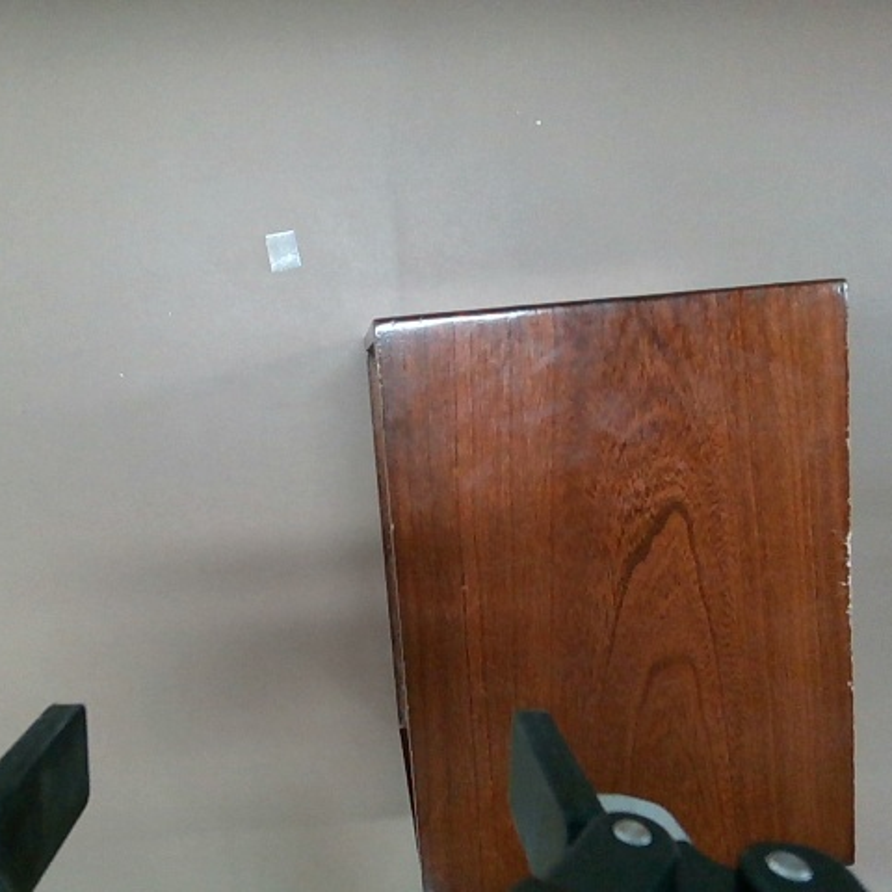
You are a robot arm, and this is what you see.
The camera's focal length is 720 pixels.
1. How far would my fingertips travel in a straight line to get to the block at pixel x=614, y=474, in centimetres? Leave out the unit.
28.2
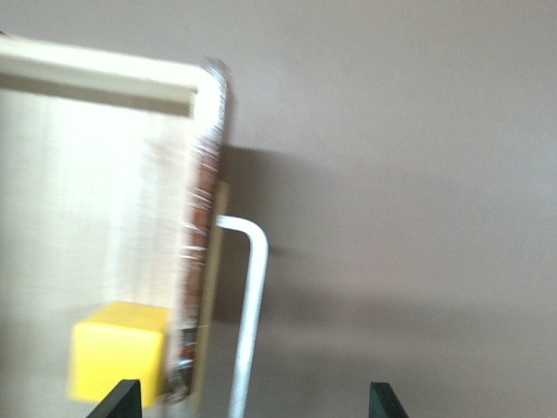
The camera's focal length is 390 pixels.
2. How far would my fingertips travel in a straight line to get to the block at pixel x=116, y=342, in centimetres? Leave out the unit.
10.9
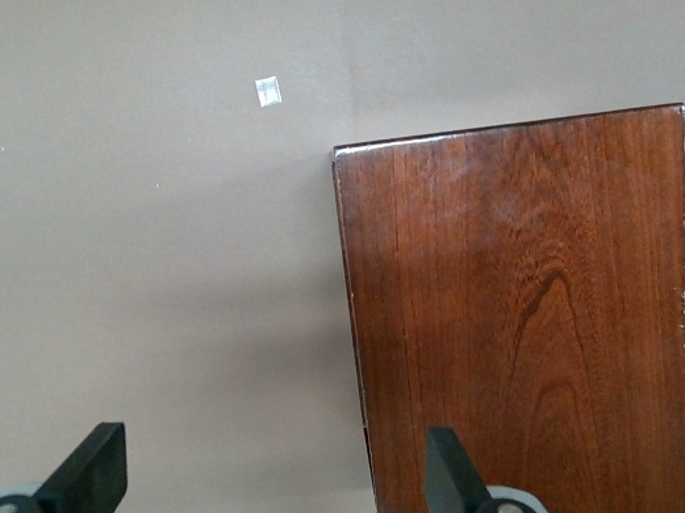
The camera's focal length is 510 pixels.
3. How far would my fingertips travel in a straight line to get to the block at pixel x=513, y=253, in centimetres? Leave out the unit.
27.9
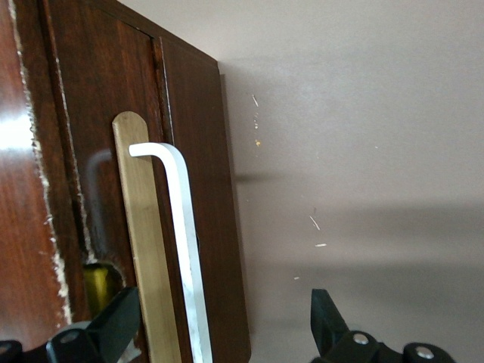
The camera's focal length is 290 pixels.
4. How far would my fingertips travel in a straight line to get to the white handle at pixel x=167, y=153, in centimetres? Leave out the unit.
8.8
